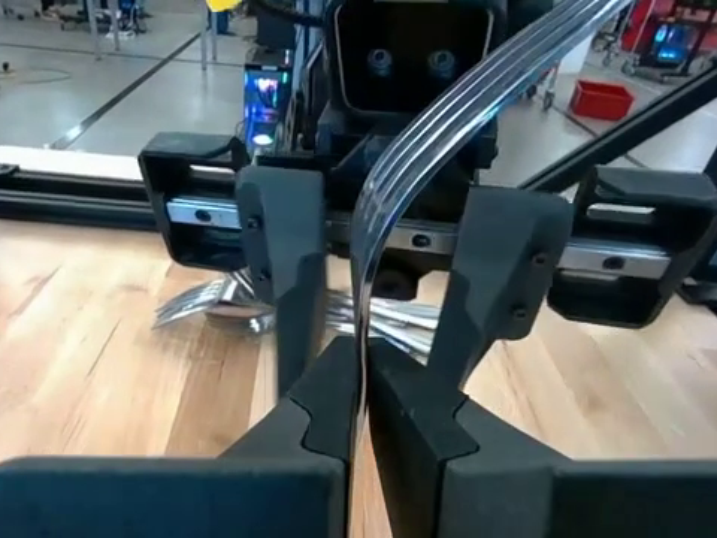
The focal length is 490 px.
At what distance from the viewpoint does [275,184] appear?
0.492 feet

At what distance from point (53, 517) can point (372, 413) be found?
66mm

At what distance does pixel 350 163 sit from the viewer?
0.547 ft

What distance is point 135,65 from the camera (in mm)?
3223

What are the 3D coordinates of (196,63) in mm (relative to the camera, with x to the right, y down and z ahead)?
(-1196, -1513, 3468)

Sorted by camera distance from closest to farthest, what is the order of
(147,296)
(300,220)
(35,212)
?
(300,220) → (147,296) → (35,212)

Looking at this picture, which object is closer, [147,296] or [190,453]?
[190,453]

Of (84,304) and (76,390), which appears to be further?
(84,304)

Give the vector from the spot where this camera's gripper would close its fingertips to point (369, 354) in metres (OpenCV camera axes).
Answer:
(0.001, -0.003, -0.015)

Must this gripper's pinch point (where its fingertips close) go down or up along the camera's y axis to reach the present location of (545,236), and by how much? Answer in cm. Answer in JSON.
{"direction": "up", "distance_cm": 2.9}

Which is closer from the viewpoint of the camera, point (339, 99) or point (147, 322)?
point (339, 99)

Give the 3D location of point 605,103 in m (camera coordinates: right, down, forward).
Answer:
(1.688, -1.134, 3.465)

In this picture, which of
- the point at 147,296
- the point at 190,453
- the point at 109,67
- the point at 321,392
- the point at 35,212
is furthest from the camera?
the point at 109,67

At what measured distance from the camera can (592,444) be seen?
31.4 cm

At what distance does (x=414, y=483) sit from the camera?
70mm

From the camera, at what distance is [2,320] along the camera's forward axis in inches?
12.74

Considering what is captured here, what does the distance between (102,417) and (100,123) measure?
8.077ft

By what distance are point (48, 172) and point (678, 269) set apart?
525 millimetres

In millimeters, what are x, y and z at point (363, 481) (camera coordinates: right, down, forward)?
(2, 117, 266)

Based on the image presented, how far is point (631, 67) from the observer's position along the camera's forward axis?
4150 millimetres

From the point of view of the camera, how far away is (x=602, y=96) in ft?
11.311

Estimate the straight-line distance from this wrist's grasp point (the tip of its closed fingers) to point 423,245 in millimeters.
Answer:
73

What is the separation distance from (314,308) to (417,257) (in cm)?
5.9

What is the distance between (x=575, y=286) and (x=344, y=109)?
0.347ft

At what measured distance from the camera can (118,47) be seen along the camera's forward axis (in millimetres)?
3372

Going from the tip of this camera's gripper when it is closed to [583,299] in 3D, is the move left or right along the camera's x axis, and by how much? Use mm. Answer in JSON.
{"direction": "right", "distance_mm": 80}

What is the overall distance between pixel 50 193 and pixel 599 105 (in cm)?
375.1
